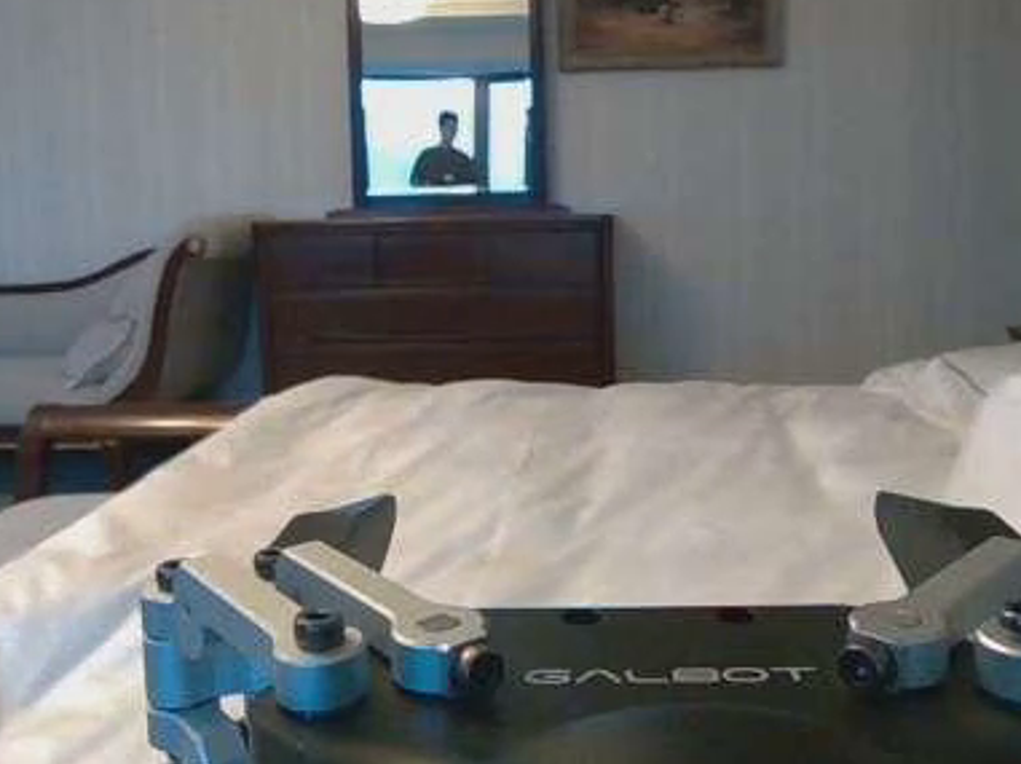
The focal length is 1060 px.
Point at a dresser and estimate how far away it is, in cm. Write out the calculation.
Position in the image: (400, 298)
Endpoints: (259, 303), (612, 297)
Size in the image = sqrt((612 - 259)^2 + (303 - 297)^2) = 353 px
True size: about 113.0 cm
Depth = focal length * true size / size in the image = 1060 * 113.0 / 353 = 339.3 cm
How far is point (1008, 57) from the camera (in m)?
3.732
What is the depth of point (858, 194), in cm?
378.5
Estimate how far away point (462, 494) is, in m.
1.201
